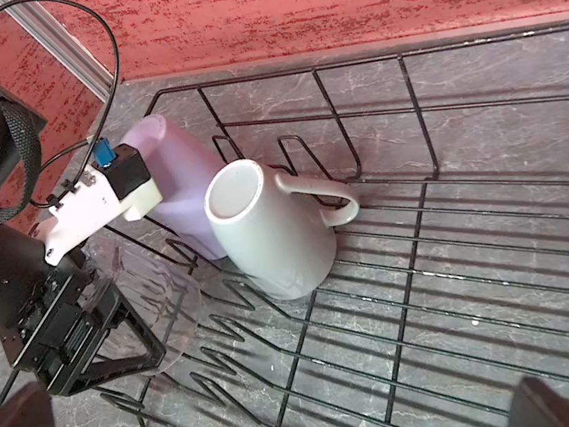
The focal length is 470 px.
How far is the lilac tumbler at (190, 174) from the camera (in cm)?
39.5
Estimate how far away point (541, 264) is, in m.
0.340
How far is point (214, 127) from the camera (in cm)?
63.4
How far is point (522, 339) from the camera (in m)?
0.320
